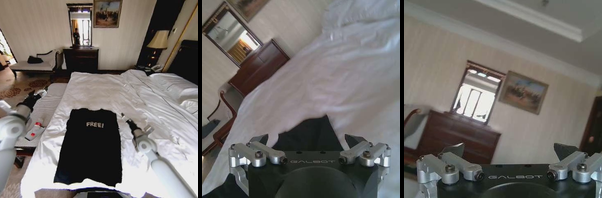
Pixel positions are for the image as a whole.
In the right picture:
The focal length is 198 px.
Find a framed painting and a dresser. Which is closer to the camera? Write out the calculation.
Framed painting: pixel (523, 92), depth ≈ 353.0 cm
Dresser: pixel (460, 135), depth ≈ 294.6 cm
Comparison: 294.6 < 353.0
Answer: dresser
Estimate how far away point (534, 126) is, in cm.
353.3
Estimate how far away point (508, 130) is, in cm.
348.1
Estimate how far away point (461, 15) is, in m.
3.141
